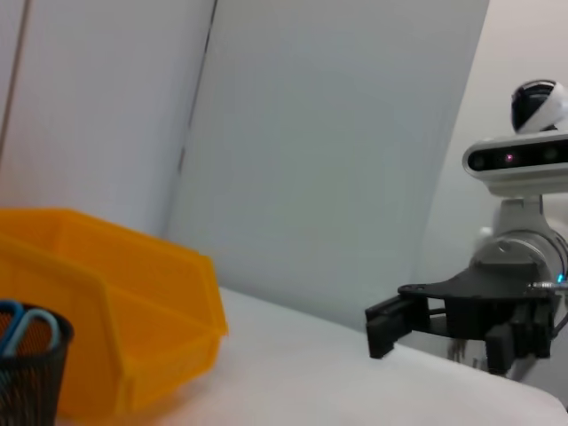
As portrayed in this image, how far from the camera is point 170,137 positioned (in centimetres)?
82.0

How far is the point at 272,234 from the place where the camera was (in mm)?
847

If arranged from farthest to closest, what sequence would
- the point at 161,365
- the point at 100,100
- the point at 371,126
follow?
the point at 371,126, the point at 100,100, the point at 161,365

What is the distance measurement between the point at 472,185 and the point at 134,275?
218.4 cm

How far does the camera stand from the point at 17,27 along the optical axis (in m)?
0.471

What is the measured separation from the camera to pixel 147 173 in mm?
779

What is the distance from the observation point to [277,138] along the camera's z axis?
0.834 meters

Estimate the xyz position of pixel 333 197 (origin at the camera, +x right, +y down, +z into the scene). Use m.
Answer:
(0.084, -0.027, 0.817)

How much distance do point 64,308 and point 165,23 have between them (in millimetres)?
449

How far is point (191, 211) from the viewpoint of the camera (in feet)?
2.892

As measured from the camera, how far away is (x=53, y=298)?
0.396 m

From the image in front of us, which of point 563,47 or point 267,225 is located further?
point 563,47

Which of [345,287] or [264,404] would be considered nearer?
[264,404]

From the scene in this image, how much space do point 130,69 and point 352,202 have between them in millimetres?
363

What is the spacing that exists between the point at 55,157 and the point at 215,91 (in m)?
0.345

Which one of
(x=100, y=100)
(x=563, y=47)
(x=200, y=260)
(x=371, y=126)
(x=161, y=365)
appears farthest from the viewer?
(x=563, y=47)

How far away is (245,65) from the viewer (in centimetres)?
84.0

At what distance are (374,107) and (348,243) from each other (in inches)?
8.06

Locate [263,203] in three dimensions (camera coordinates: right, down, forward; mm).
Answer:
(-23, -18, 848)

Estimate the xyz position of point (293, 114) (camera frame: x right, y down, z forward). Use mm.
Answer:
(23, -154, 825)

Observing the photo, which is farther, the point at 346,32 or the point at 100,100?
the point at 346,32

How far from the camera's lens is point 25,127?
51.3 cm

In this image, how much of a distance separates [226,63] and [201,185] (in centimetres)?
19.6
